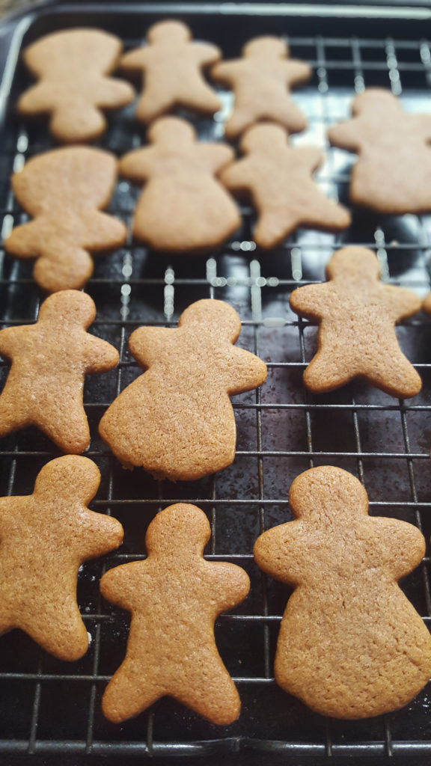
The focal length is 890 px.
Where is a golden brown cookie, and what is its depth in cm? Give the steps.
Position in the image: (174, 621)
Endpoints: (171, 695), (180, 503)
Size in pixels = sqrt((180 - 171)**2 + (695 - 503)**2) = 192 px
Actual size ~ 7.8 cm
Depth = focal length * actual size / size in pixels = 890 * 7.8 / 192 = 36.2 cm
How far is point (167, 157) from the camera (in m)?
0.48
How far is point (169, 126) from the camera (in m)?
0.49
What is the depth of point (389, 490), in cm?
41.3
